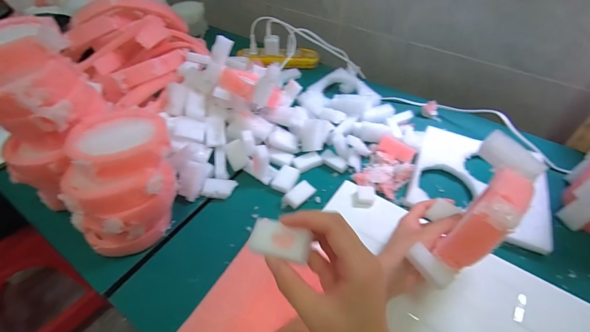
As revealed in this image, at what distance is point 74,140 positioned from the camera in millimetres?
331

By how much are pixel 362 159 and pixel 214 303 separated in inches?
11.84

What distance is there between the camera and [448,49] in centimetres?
65.5

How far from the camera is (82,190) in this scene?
31.1 centimetres

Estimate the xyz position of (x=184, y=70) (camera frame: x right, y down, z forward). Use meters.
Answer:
(-0.184, -0.159, 0.496)

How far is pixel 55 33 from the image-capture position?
0.33 metres

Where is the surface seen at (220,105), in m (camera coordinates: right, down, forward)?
(-0.126, -0.103, 0.503)

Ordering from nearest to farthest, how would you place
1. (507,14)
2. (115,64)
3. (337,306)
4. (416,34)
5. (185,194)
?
(337,306) < (185,194) < (115,64) < (507,14) < (416,34)

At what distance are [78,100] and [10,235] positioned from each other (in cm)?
64.5

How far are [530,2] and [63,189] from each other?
76.4 centimetres

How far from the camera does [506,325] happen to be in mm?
319

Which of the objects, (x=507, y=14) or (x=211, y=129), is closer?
(x=211, y=129)

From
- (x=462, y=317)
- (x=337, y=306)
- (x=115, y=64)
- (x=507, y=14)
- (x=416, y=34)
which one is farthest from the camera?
(x=416, y=34)

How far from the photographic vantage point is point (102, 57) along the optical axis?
0.49 m

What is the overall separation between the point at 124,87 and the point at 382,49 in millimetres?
575

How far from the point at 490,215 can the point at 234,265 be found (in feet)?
0.85

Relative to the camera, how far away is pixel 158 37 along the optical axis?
53.1 centimetres

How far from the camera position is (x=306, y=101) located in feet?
1.77

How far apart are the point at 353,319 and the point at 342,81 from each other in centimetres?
50.2

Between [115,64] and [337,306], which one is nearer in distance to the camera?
[337,306]

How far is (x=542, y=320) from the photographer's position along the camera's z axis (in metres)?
0.32

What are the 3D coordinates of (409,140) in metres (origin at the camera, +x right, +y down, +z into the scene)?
(0.188, -0.041, 0.489)

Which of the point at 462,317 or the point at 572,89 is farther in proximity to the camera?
the point at 572,89
